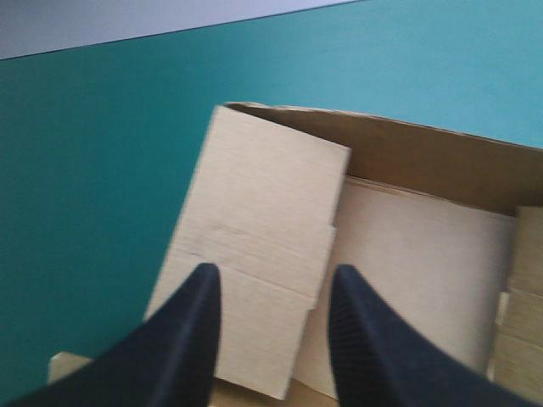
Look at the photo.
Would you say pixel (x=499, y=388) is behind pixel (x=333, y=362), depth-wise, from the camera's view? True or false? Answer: False
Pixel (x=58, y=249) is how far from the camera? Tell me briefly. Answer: Pixel (x=58, y=249) is at a depth of 44.3 cm.
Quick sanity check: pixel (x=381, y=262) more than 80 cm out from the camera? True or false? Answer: False
